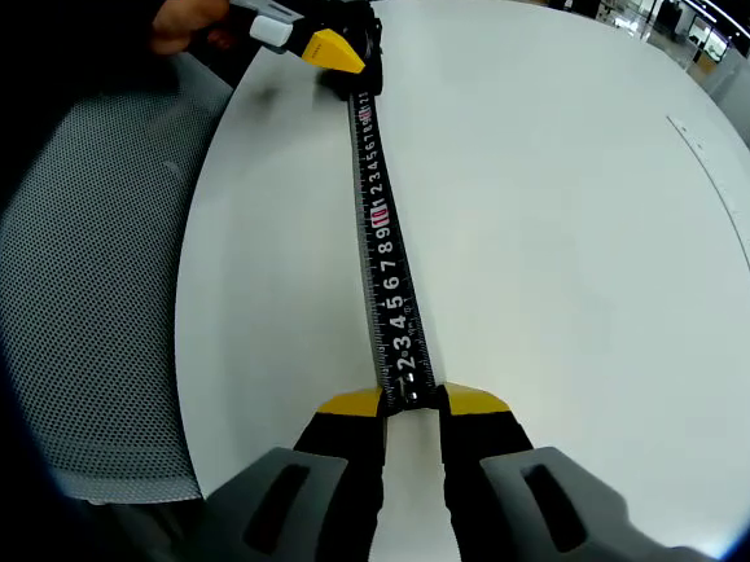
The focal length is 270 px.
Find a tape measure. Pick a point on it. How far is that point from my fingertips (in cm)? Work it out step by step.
Where the fingertips would meet: pixel (413, 384), depth ≈ 12.5 cm
Tape measure: pixel (397, 332), depth ≈ 12.5 cm
Ahead = object depth - fingertip depth = 12.5 - 12.5 = 0.0 cm
Right of the fingertips ≈ -0.8 cm
Down from the fingertips ≈ -2.8 cm
Straight-line distance = sqrt(ahead^2 + right^2 + down^2) = sqrt(0.0^2 + (-0.8)^2 + (-2.8)^2) = 2.9 cm
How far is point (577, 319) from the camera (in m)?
0.133
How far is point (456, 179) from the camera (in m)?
0.173
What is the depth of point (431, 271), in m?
0.149
